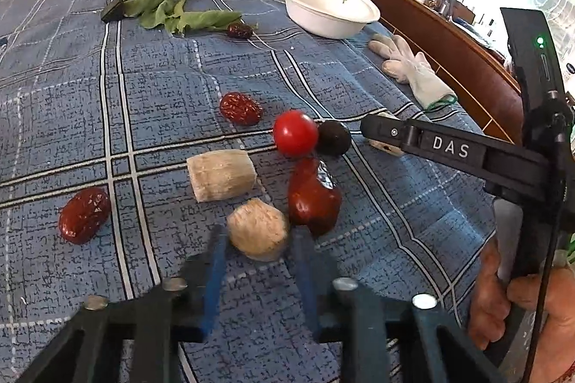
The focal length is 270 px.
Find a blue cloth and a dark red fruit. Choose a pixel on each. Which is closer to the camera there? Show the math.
Blue cloth: at (41, 102), depth ~ 13.8 cm
Dark red fruit: at (238, 107), depth ~ 17.6 cm
Depths: 13.8 < 17.6
Closer to the camera: blue cloth
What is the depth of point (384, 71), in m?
0.301
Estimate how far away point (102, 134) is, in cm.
15.1
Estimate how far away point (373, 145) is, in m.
0.199
